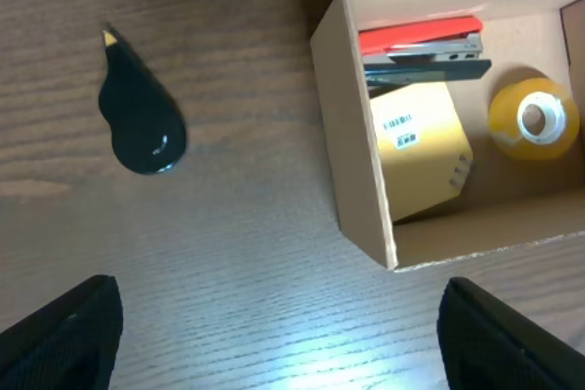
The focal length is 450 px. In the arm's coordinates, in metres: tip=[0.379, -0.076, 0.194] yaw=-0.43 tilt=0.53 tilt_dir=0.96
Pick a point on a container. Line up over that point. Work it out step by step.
Container: at (351, 158)
Where the gripper would land: (243, 214)
Offset right in the picture ≈ 0.056 m
Offset up in the picture ≈ 0.037 m
Picture right, in the arm's axes = (cos(yaw), sin(yaw)) = (cos(-0.43), sin(-0.43)) = (0.909, -0.417)
Picture up, in the arm's axes = (-sin(yaw), cos(yaw)) = (0.417, 0.909)
Move = offset right × picture right + offset up × picture up = 0.056 × (0.909, -0.417) + 0.037 × (0.417, 0.909) = (0.066, 0.010) m
Goal = tip + move = (0.379, -0.076) + (0.066, 0.010) = (0.445, -0.066) m
Distance to move = √(0.066² + 0.010²) = 0.067 m
Lined up before the move (within 0.02 m)? 0.067 ≥ 0.02, so no
